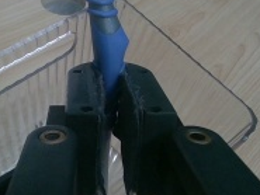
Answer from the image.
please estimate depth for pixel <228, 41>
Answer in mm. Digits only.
339
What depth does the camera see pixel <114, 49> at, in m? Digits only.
0.089
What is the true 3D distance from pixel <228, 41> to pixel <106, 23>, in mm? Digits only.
280
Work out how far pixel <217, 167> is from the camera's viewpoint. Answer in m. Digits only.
0.067
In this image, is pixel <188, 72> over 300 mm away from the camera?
no
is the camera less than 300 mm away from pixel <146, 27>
yes
